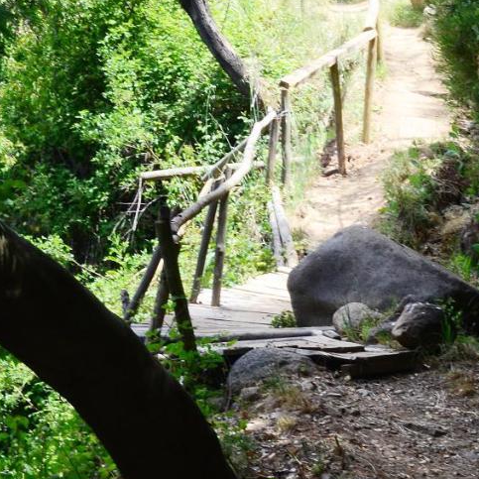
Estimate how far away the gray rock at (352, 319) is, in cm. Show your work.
Edge pixels: (332, 318), (379, 318)
True size ≈ 33.8 cm
Size in pixels = 379 − 332 = 47 px
Focal length ≈ 1130 px
Depth = focal length × true size ÷ size in pixels = 1130 × 33.8 ÷ 47 = 812.6 cm
